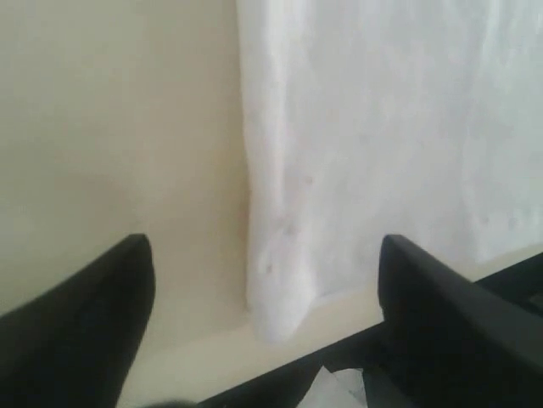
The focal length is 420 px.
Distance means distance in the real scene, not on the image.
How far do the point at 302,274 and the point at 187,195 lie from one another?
60mm

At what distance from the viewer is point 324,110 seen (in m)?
0.137

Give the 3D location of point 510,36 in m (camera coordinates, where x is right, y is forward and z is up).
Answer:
(0.089, 0.156, 0.055)

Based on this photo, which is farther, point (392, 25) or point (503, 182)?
point (503, 182)

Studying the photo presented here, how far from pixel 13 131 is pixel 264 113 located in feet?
0.220

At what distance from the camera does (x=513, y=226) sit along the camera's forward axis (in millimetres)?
204

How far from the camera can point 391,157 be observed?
0.158 meters

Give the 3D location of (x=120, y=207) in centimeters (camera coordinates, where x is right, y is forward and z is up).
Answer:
(-4.4, 12.3, -0.7)

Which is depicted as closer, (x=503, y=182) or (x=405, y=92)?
(x=405, y=92)

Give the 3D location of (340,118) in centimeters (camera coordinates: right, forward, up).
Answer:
(2.4, 14.2, 2.3)

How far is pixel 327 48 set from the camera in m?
0.129

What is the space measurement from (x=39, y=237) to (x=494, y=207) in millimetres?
183

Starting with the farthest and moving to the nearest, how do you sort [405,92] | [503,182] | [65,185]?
[503,182]
[405,92]
[65,185]

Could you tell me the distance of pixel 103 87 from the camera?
109mm

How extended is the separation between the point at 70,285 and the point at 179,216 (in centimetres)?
4.5

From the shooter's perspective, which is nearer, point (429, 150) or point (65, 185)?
point (65, 185)

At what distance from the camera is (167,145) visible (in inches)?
4.78

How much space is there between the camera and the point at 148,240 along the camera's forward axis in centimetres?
12.0

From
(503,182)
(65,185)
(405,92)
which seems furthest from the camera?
(503,182)

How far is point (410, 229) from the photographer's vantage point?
0.178 metres

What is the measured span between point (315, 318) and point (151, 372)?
6.8 cm

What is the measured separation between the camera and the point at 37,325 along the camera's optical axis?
0.250 ft
